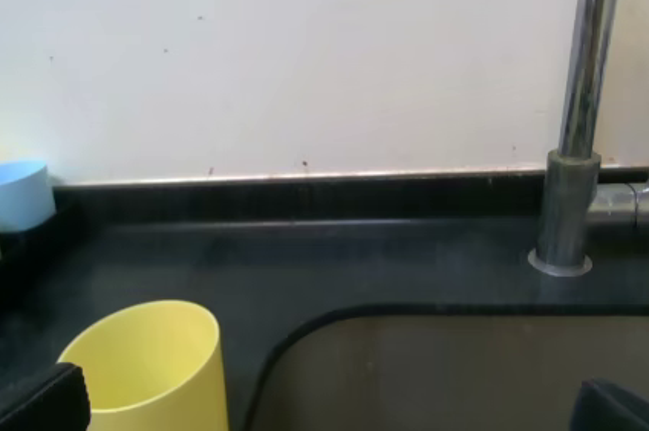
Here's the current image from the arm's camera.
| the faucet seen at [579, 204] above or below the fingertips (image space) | above |
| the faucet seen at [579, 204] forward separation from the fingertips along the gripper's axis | 0.263 m |
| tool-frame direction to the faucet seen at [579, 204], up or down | down |
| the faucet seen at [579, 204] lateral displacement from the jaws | 0.176 m right |
